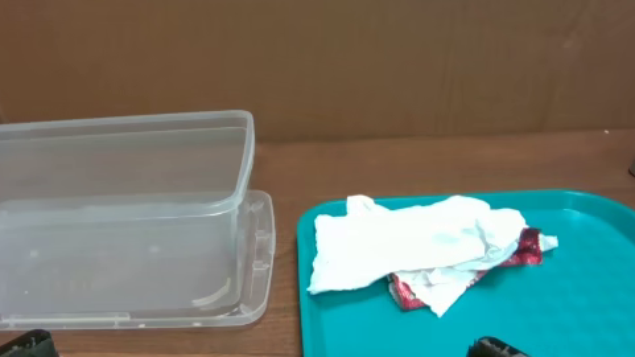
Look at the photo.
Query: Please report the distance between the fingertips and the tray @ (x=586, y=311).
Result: Roughly 313 mm.
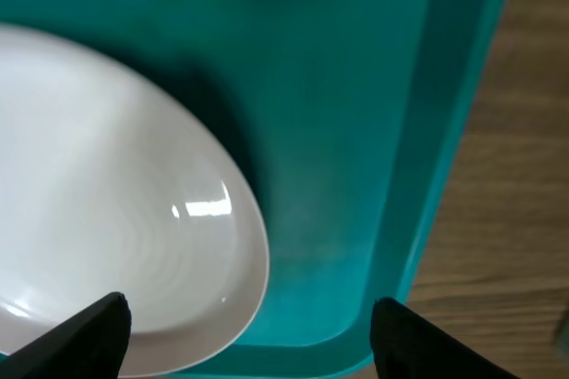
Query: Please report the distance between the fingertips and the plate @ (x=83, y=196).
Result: Roughly 100 mm.
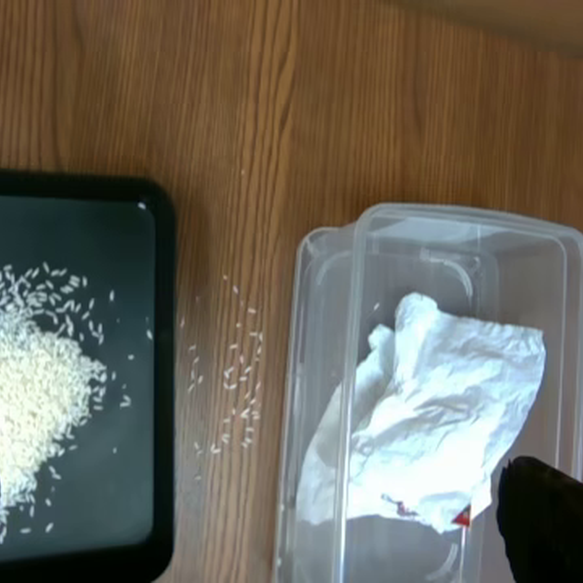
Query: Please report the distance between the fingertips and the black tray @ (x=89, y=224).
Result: Roughly 313 mm.
